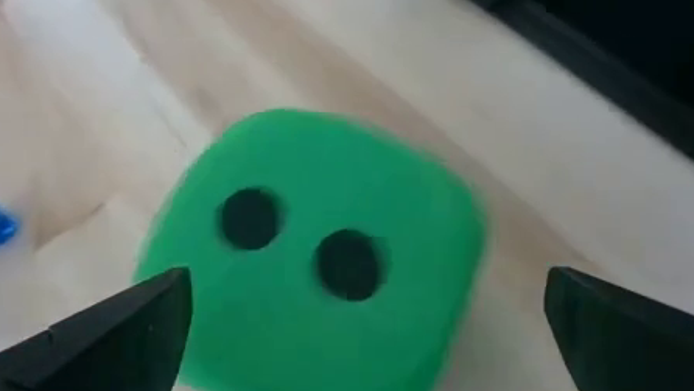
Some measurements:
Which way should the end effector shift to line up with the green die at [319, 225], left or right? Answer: left
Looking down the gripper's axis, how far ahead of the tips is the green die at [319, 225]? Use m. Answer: 0.013
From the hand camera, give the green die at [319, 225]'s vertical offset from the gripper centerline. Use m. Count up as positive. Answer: 0.009
